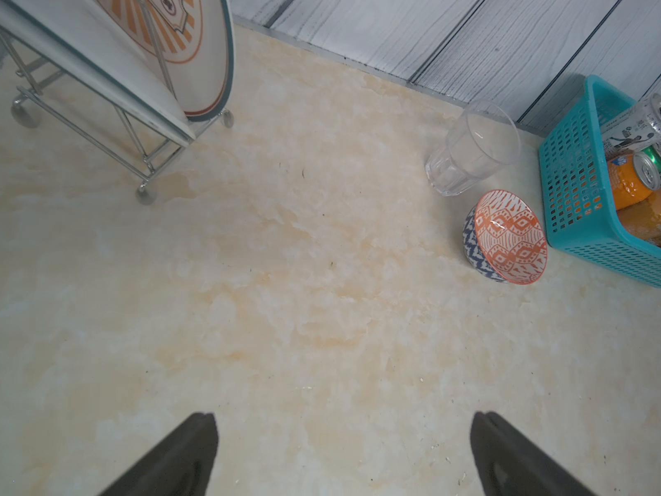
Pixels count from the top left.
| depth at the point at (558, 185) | 16.9 inches |
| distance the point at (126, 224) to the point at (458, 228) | 15.1 inches |
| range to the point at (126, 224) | 10.0 inches |
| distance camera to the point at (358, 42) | 15.9 inches |
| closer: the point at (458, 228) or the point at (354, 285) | the point at (354, 285) |
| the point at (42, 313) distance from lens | 8.6 inches |
